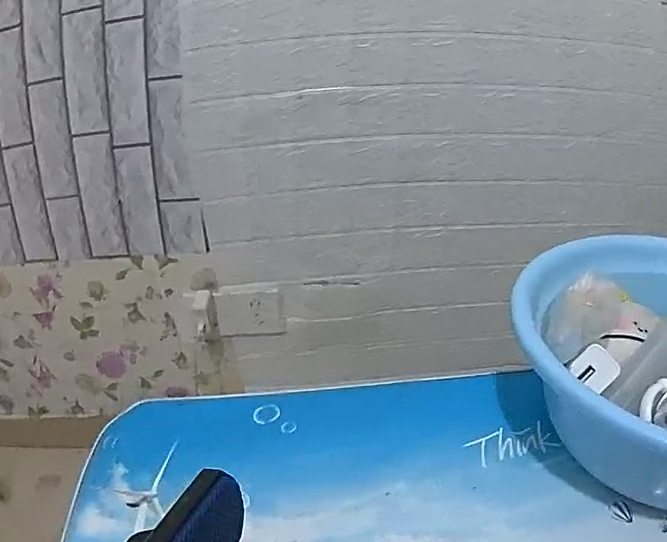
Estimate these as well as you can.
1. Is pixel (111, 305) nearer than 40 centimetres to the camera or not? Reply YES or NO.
NO
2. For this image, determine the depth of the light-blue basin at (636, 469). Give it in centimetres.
23.2 centimetres
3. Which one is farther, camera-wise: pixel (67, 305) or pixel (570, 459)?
Pixel (67, 305)
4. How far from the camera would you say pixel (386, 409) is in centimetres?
37.5 centimetres
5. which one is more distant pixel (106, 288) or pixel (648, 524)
Pixel (106, 288)
